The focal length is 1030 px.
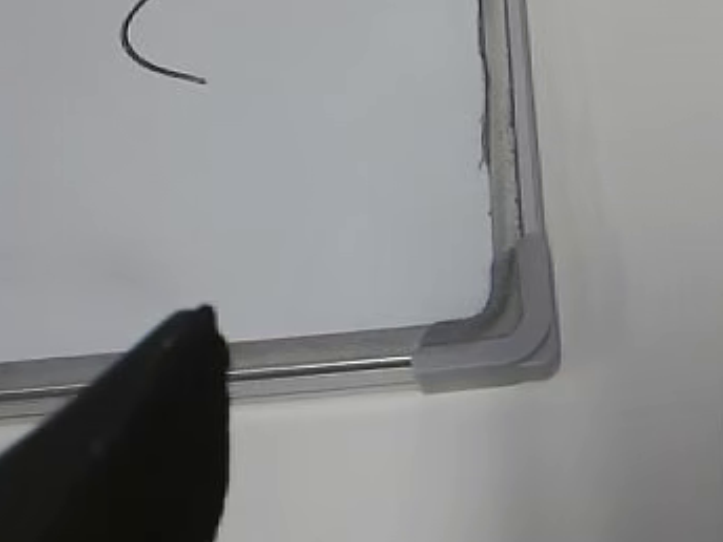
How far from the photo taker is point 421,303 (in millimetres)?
355

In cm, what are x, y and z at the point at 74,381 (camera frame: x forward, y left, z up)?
(36.6, 9.4, -3.6)

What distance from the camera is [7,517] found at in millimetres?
83

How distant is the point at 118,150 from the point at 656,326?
0.722ft

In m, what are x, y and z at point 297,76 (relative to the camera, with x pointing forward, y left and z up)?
(0.419, 0.026, 0.079)

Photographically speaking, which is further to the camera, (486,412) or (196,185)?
(196,185)

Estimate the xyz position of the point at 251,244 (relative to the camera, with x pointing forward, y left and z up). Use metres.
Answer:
(0.383, 0.040, 0.010)

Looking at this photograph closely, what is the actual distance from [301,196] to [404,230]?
0.143 feet

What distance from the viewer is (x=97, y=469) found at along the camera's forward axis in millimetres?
90

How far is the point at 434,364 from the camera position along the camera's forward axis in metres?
0.334

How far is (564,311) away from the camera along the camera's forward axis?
34.8cm

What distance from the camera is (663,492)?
31.2 centimetres

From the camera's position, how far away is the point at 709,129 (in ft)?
1.209

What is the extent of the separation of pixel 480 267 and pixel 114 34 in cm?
20.3

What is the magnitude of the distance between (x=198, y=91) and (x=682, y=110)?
0.637 ft

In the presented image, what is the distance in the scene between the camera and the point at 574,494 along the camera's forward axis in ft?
1.044

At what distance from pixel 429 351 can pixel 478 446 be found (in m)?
0.033

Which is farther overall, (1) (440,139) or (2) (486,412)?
(1) (440,139)

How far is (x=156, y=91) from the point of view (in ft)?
1.417

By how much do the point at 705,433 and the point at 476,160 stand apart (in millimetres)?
127
